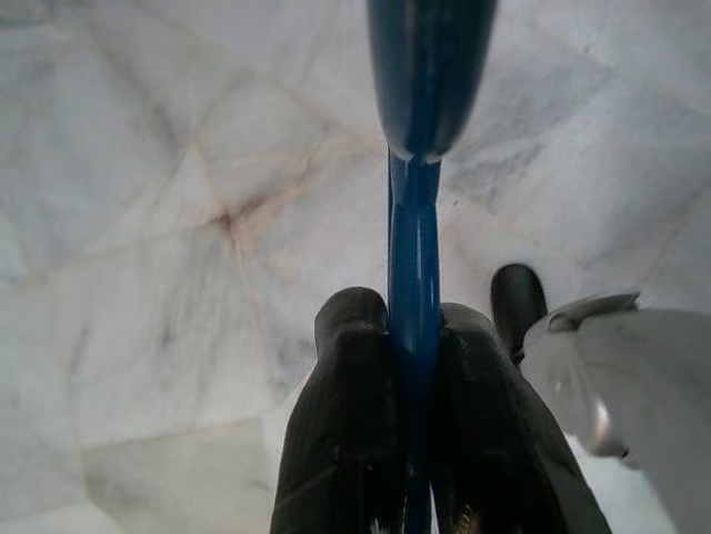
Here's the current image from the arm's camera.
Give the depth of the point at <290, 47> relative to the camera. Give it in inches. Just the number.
27.5

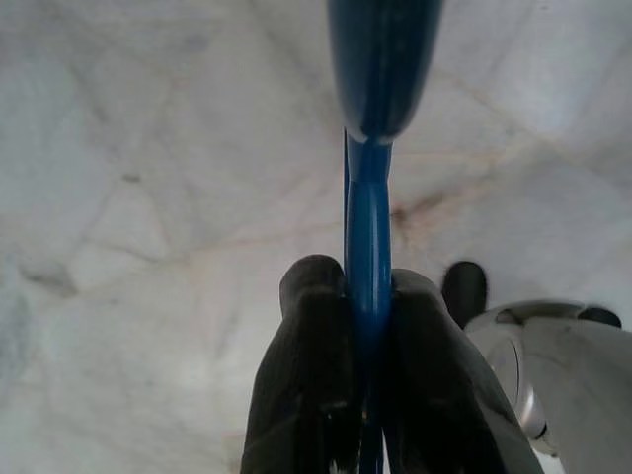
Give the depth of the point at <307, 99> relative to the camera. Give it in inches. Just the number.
25.8

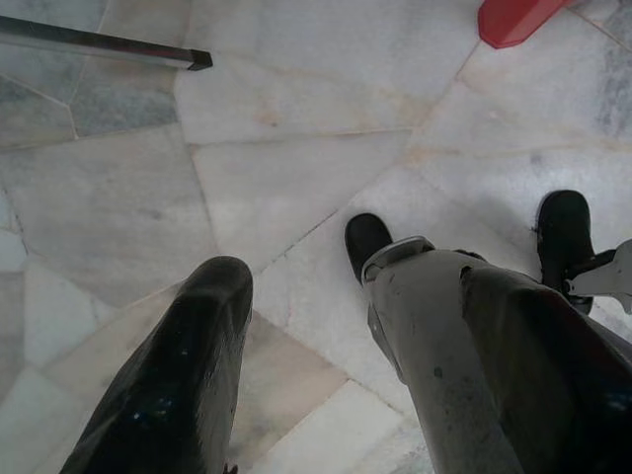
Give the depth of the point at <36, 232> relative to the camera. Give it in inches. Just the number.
26.0

